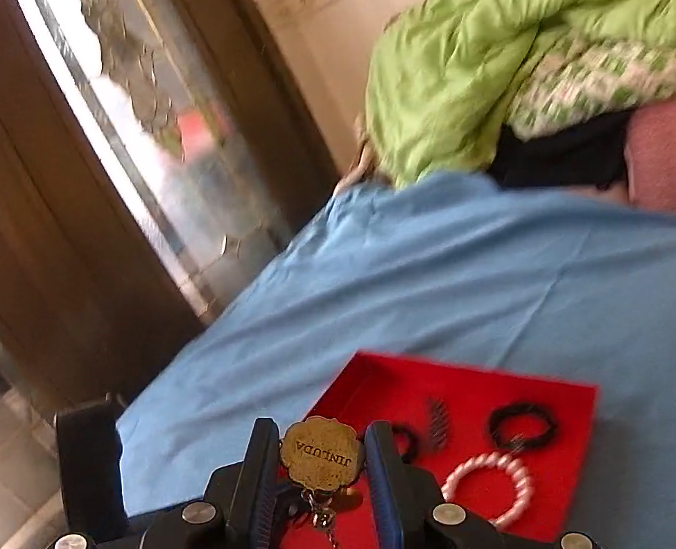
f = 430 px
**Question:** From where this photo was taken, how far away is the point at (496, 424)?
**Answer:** About 312 mm

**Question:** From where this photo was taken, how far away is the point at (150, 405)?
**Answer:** About 518 mm

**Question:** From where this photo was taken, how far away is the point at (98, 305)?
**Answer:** About 849 mm

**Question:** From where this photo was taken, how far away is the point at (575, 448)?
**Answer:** About 267 mm

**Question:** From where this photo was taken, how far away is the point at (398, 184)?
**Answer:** About 798 mm

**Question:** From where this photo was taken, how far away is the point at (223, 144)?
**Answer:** About 1048 mm

